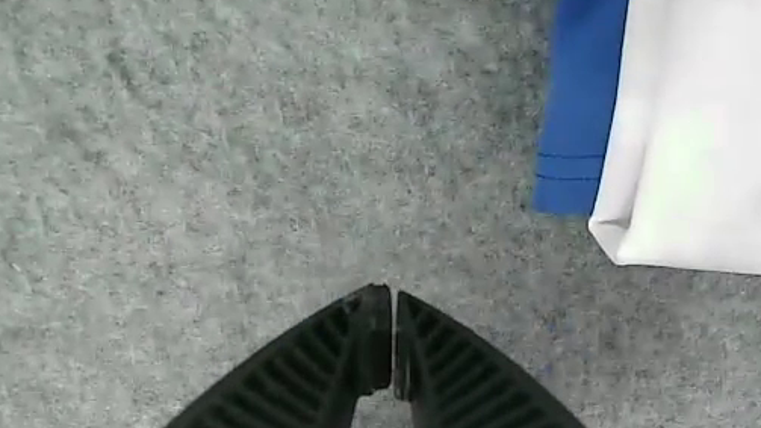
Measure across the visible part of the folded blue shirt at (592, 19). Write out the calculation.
True span: about 1.9 cm
Opposite edges: (558, 12), (626, 26)
Apparent span = sqrt((626 - 558)^2 + (26 - 12)^2) = 69 px
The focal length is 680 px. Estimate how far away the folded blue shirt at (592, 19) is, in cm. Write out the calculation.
Distance = focal length * true span / apparent span = 680 * 1.9 / 69 = 18.7 cm
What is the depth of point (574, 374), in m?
0.25
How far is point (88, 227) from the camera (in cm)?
23.5
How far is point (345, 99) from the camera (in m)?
0.22
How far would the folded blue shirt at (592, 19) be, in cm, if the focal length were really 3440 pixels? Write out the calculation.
Distance = focal length * true span / apparent span = 3440 * 1.9 / 69 = 94.7 cm
